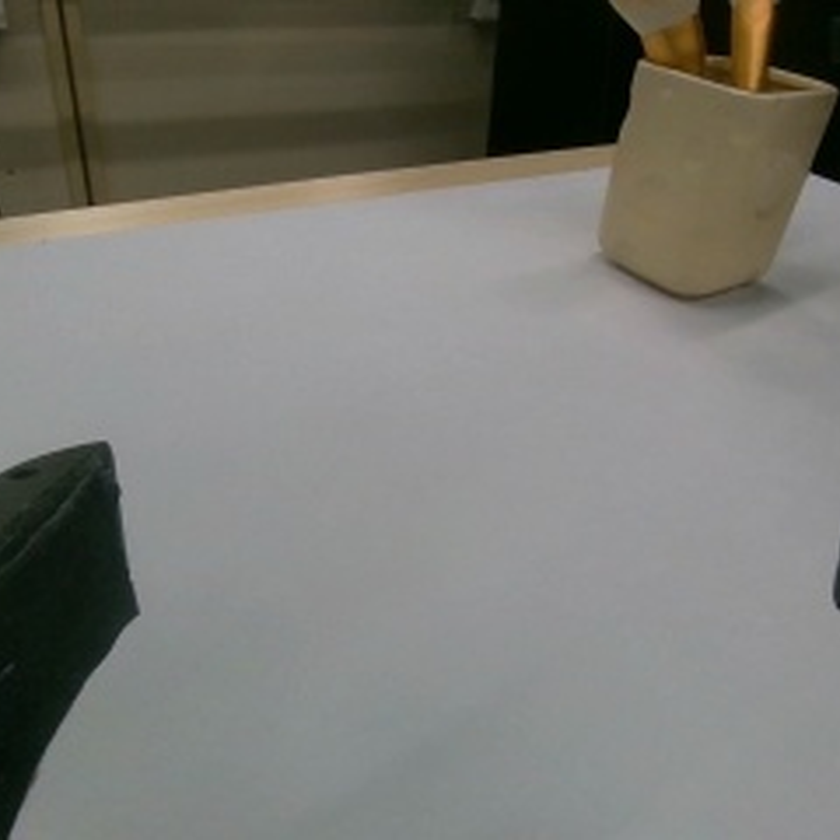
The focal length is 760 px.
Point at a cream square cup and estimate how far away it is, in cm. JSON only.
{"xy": [719, 141], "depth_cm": 36.5}
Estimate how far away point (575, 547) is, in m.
0.250
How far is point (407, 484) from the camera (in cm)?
26.9
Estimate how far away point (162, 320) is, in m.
0.346
